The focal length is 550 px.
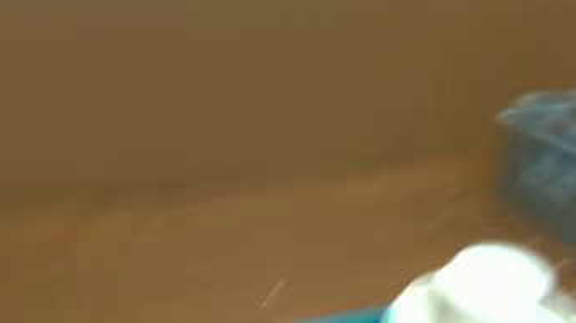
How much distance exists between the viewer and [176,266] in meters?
0.48

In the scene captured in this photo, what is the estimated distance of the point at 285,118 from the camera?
634 mm

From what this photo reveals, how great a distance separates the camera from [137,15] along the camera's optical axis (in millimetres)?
549

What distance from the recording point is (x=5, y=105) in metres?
0.55

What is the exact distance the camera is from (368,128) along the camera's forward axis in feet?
2.19

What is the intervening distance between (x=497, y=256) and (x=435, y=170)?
0.34 metres

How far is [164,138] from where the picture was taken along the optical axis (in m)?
0.60

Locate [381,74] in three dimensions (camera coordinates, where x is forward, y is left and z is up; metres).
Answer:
(0.646, -0.110, 0.102)

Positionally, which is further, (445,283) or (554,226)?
(554,226)

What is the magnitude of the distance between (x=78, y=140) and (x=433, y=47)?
417mm

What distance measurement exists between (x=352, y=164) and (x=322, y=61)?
138 millimetres

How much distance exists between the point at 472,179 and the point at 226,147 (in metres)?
0.29

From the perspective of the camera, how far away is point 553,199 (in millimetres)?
518

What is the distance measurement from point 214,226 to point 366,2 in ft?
0.97

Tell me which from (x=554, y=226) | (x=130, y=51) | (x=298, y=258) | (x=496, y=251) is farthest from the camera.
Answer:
(x=130, y=51)

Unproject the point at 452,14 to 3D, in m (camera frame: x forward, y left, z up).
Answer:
(0.640, -0.193, 0.173)

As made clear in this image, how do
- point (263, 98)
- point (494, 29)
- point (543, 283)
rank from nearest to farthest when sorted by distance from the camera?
point (543, 283) < point (263, 98) < point (494, 29)

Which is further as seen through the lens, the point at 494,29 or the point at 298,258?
the point at 494,29

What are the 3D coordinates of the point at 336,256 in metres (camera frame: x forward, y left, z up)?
(0.485, -0.043, -0.085)

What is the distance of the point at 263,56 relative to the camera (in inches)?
23.56

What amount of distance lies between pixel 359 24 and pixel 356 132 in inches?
5.06

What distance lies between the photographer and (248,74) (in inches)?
23.71

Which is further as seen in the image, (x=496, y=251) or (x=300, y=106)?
(x=300, y=106)
